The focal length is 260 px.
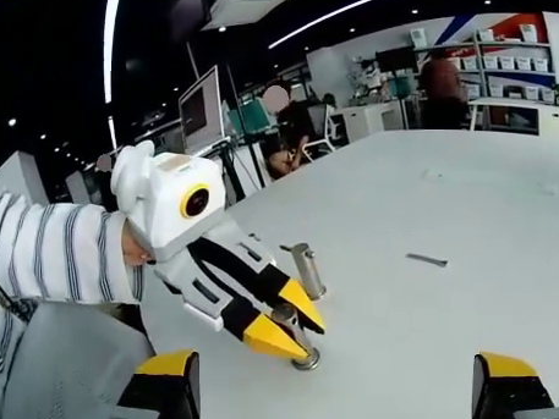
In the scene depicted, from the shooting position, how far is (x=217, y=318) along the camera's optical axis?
0.166 meters

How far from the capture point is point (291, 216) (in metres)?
0.516

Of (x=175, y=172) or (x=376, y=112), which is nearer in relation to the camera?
(x=175, y=172)

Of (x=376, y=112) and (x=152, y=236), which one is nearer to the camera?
(x=152, y=236)

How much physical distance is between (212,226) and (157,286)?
12.43 inches

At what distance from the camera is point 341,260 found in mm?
328

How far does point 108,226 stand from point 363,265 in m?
0.291

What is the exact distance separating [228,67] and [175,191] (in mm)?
2096

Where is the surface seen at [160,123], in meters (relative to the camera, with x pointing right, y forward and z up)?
(-2.511, 4.817, 1.818)

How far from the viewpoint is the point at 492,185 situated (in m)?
0.370

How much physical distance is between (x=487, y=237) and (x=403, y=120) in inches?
158.01

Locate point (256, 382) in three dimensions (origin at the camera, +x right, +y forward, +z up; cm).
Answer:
(-2.8, 19.9, -15.6)

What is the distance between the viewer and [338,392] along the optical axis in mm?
164

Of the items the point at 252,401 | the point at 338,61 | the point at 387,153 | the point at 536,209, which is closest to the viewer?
the point at 252,401

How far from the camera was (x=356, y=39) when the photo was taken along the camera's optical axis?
4750mm

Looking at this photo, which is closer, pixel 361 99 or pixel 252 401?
pixel 252 401

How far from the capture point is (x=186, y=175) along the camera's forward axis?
16.6 centimetres

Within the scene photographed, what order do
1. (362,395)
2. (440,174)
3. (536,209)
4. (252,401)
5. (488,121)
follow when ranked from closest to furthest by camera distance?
(362,395)
(252,401)
(536,209)
(440,174)
(488,121)

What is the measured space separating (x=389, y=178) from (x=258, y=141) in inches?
77.52

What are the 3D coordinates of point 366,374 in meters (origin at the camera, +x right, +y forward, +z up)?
(0.067, 0.170, -0.133)

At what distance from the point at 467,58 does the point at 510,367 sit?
17.938 feet

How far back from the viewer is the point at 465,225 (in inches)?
11.70

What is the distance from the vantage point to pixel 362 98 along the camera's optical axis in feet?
14.173
